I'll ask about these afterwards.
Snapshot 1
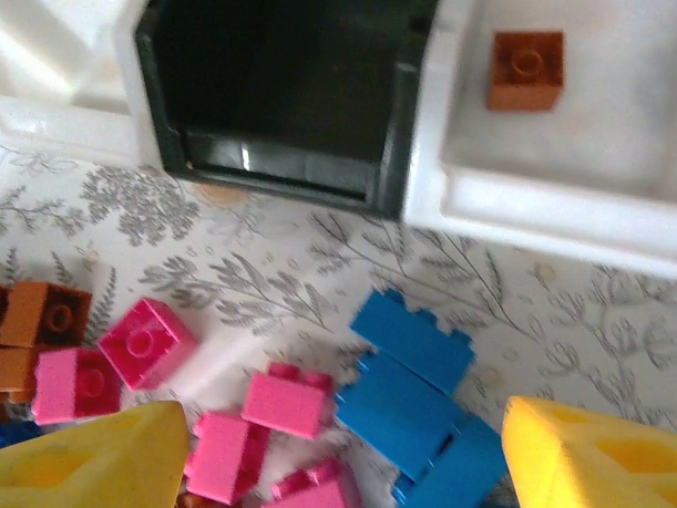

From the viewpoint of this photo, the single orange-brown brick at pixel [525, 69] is 20.5 cm away.
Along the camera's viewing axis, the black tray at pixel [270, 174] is 19.9 cm out.
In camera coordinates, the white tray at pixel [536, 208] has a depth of 16.5 cm.
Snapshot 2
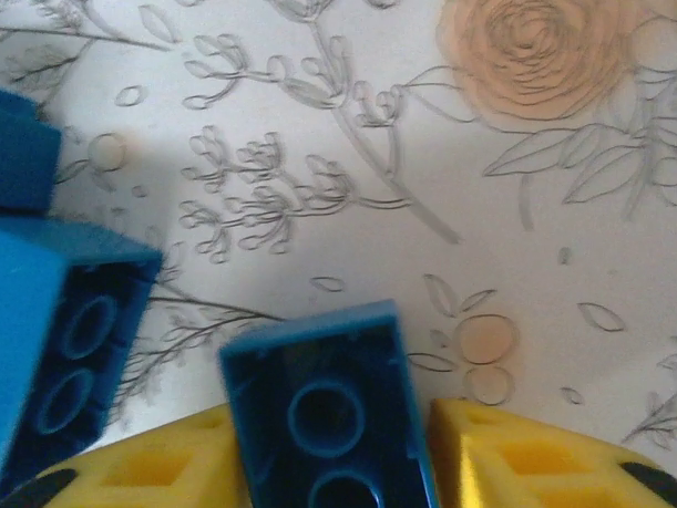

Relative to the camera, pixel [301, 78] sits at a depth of 9.4 cm.
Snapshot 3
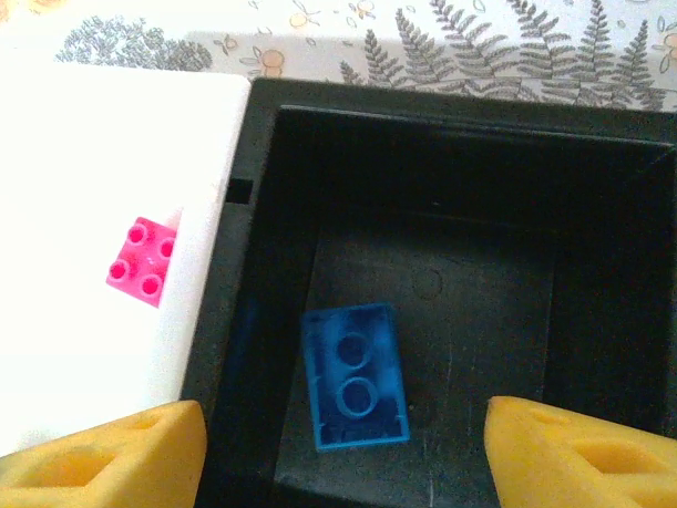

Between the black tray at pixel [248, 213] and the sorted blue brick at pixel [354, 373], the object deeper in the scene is the sorted blue brick.
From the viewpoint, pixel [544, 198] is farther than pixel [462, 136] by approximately 2.6 cm.
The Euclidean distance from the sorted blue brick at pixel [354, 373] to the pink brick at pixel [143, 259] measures 9.7 cm.
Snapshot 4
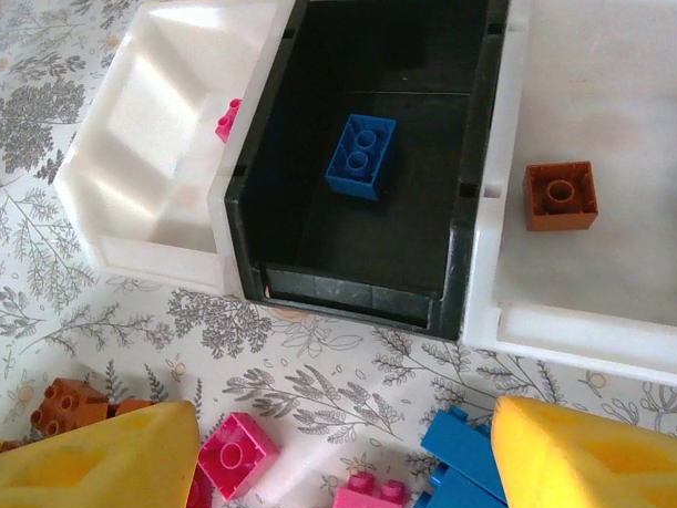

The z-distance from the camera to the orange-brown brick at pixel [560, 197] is 23.5 cm.
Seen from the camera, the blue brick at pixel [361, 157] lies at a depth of 26.9 cm.
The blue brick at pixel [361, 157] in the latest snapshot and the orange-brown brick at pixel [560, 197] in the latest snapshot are 11.6 cm apart.
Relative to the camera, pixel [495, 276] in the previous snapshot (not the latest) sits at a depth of 17.5 cm.
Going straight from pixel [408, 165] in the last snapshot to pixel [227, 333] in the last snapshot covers 15.9 cm.
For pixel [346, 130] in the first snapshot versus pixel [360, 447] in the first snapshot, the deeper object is pixel [346, 130] in the first snapshot.
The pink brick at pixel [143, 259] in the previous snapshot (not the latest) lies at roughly 17.6 cm from the camera.
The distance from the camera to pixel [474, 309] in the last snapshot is 19.4 cm.
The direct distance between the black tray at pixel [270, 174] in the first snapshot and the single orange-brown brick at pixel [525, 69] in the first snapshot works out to 13.1 cm.
